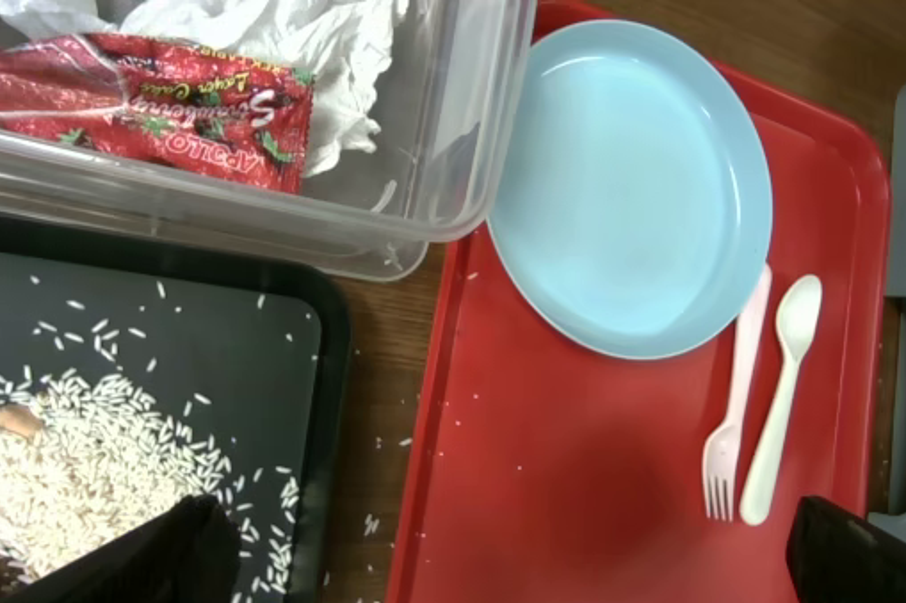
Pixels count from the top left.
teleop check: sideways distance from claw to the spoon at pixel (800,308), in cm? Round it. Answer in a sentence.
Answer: The off-center distance of the spoon at pixel (800,308) from the gripper centerline is 18 centimeters to the right.
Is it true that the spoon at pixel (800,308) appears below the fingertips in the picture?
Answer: No.
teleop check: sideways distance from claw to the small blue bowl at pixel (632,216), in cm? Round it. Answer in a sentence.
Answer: The off-center distance of the small blue bowl at pixel (632,216) from the gripper centerline is 7 centimeters to the right.
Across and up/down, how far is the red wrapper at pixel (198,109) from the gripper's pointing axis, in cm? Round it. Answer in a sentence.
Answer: The gripper should go 12 centimeters to the left and 5 centimeters up.
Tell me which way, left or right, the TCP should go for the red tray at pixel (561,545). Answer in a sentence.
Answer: With the gripper as reference, the red tray at pixel (561,545) sits to the right.
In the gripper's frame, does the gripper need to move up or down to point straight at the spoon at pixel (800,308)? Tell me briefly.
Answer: It's down.
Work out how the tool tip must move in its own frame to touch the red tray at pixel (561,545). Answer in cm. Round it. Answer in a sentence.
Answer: Move 3 centimeters to the right, 17 centimeters down and 15 centimeters forward.
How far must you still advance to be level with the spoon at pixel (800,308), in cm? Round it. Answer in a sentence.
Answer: The spoon at pixel (800,308) lies ahead of the gripper tips, along the gripper axis, by 26 centimeters.
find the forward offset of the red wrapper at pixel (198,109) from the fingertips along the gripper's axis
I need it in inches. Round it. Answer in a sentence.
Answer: The approach depth from the fingertips to the red wrapper at pixel (198,109) is about 6 inches.
